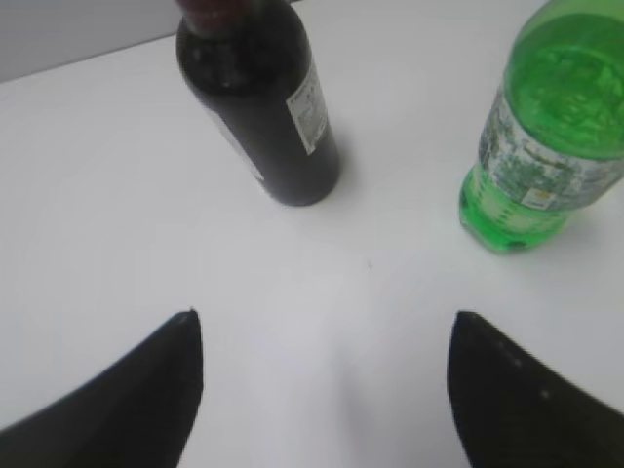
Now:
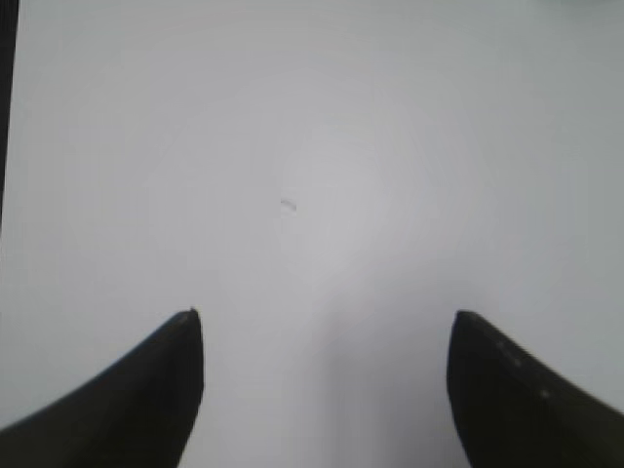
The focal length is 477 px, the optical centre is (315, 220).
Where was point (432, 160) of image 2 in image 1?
out of view
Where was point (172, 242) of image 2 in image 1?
out of view
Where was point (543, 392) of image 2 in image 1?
on the gripper
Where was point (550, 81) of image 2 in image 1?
hidden
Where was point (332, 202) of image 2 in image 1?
out of view
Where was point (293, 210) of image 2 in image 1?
out of view
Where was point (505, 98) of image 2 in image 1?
hidden
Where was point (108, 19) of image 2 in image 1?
out of view
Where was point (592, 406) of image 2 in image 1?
on the gripper
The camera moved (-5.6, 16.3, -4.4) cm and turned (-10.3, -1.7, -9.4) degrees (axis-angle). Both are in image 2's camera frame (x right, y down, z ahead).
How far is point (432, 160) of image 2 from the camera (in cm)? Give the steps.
In image 1: out of view, so can't triangulate
Depth ≈ 33.6 cm
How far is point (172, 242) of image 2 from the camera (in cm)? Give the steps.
In image 1: out of view, so can't triangulate
Depth ≈ 35.2 cm
